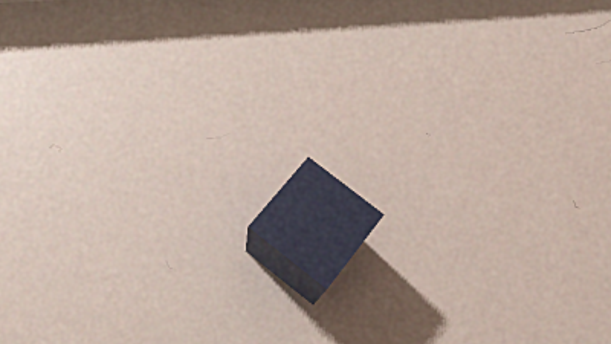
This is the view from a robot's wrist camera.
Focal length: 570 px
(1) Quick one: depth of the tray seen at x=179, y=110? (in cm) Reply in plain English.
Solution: The tray seen at x=179, y=110 sits about 16.0cm away.
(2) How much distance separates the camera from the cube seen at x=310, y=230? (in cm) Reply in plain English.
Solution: I'd say 12.8cm.
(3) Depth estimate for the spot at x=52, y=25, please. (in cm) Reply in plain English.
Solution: About 16.5cm from the camera.
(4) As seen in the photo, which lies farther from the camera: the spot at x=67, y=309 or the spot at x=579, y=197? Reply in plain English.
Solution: The spot at x=579, y=197 is more distant.
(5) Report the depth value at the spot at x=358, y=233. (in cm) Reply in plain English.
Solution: Estimated at 12.9cm.
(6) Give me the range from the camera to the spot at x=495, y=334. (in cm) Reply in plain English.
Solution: 14.7cm.
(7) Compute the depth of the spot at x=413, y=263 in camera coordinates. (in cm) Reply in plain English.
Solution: Depth: 15.1cm.
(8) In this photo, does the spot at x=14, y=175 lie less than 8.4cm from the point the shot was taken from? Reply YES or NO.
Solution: NO
